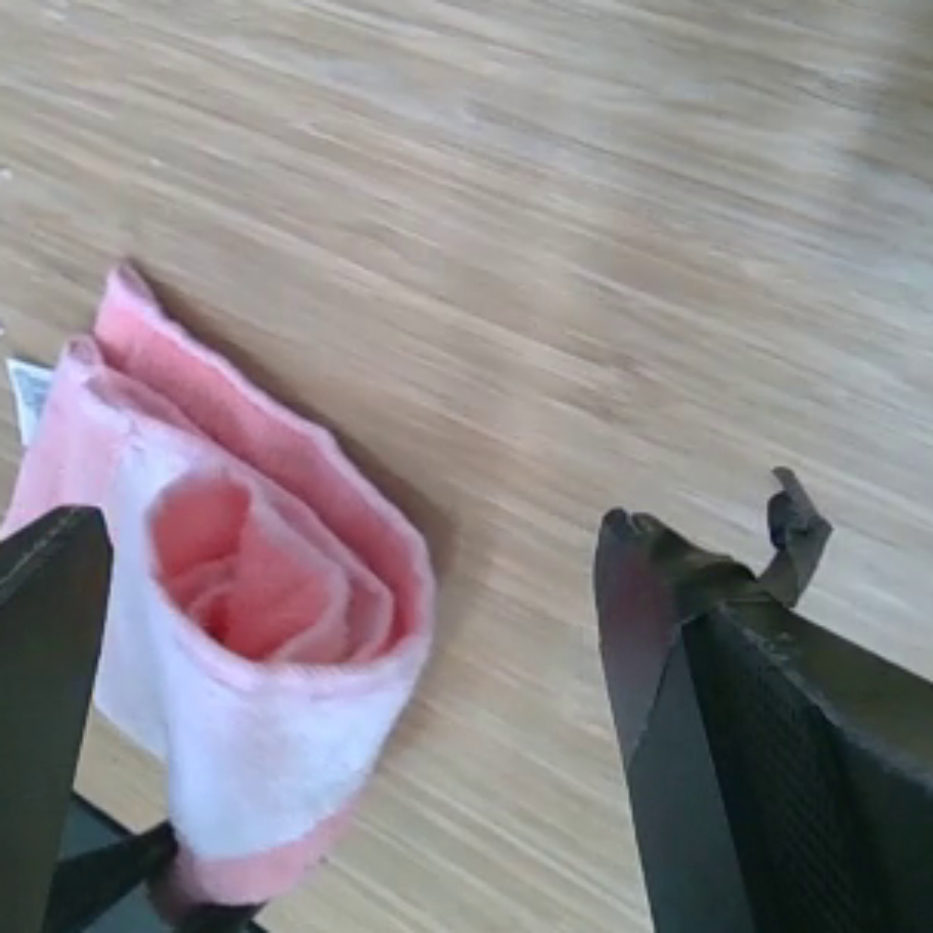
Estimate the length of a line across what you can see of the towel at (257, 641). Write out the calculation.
Physical size ≈ 14.8 cm
Edge pixels: (107, 291), (340, 832)
Size in the image = sqrt((340 - 107)^2 + (832 - 291)^2) = 589 px
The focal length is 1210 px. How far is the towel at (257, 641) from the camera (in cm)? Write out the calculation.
Depth = focal length * physical size / size in the image = 1210 * 14.8 / 589 = 30.4 cm
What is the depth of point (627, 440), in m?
0.235
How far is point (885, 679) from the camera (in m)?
0.092
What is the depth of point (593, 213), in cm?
21.6
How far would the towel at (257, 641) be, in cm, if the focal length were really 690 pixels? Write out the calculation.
Depth = focal length * physical size / size in the image = 690 * 14.8 / 589 = 17.3 cm
